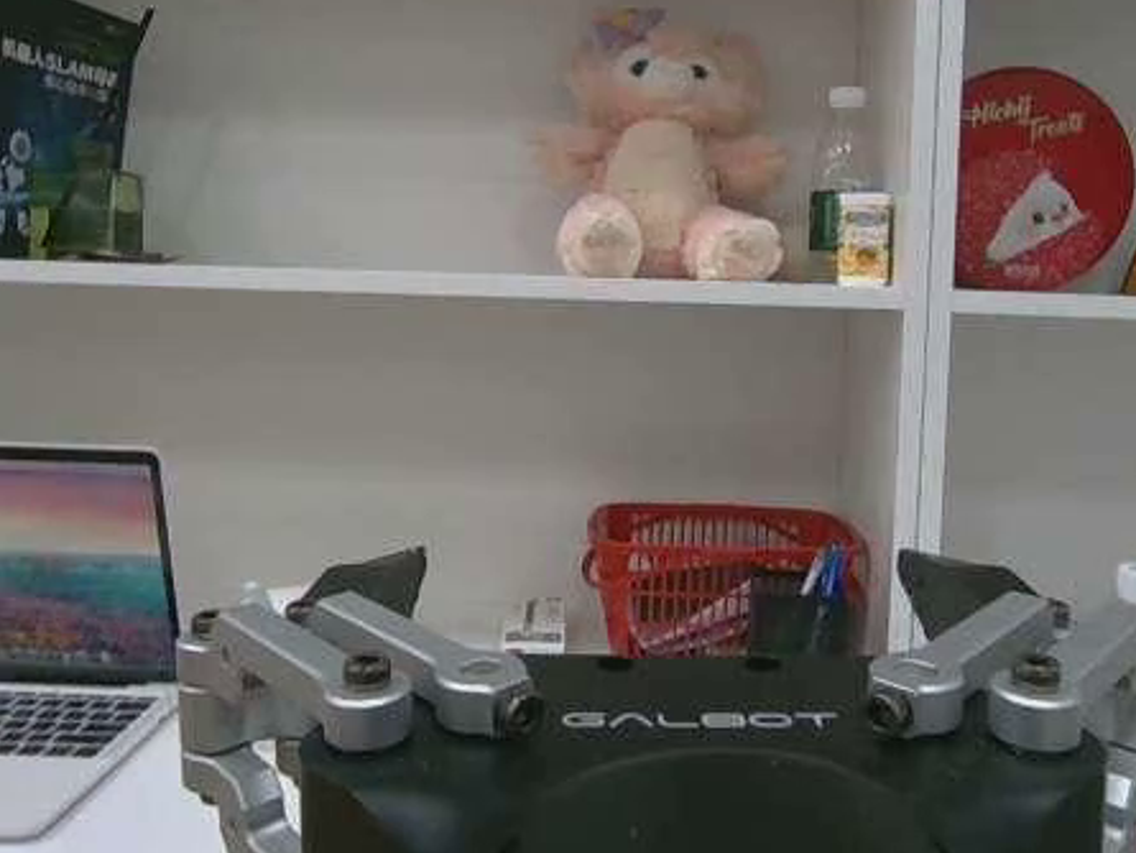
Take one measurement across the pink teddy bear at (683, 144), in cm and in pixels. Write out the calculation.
Real size: about 21.5 cm
Edge pixels: (545, 142), (779, 147)
Size in pixels = sqrt((779 - 545)^2 + (147 - 142)^2) = 234 px
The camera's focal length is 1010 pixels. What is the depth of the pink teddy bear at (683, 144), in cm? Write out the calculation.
Depth = focal length * real size / size in pixels = 1010 * 21.5 / 234 = 92.8 cm
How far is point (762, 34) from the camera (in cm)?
101.4
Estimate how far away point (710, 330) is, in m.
1.028
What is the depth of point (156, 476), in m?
0.724
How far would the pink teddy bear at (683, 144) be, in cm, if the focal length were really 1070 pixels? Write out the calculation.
Depth = focal length * real size / size in pixels = 1070 * 21.5 / 234 = 98.3 cm
